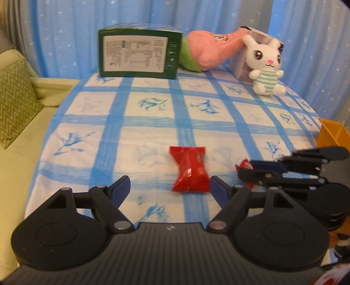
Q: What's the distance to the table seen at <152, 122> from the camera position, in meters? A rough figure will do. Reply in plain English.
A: Looks like 0.27 m.
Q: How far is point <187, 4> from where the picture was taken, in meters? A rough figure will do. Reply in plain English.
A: I'd say 0.52 m.
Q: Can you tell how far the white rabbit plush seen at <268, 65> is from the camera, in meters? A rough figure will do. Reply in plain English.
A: Around 0.37 m.
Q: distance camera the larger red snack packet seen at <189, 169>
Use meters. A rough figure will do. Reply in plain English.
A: About 0.18 m from the camera.
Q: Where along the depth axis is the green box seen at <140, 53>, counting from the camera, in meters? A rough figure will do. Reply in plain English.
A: I'd estimate 0.34 m.
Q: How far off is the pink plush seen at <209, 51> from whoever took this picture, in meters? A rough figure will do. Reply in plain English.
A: Looks like 0.39 m.
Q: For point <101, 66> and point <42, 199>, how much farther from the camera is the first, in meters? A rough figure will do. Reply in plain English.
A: Roughly 0.21 m.
